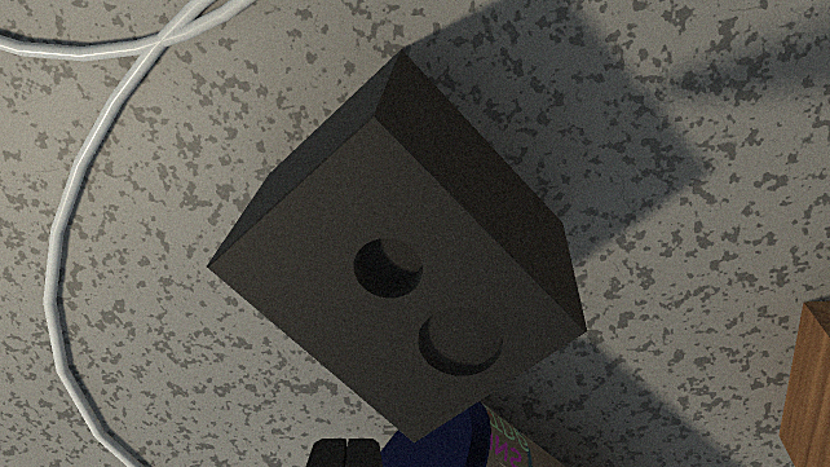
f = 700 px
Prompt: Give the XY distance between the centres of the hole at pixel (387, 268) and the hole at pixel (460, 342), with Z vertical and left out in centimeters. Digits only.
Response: 2.9

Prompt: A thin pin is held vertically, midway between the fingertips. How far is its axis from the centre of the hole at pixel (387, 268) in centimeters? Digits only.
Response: 1.0

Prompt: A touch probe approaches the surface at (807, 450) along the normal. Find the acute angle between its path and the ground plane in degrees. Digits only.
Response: 0

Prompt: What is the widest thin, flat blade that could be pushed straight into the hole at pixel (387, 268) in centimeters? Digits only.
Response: 1.8

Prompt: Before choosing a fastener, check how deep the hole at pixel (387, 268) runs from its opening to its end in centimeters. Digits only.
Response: 0.9

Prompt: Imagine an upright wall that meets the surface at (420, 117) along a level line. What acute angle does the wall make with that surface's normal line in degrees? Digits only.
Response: 90

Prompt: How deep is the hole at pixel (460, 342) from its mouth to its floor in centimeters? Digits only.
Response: 0.4

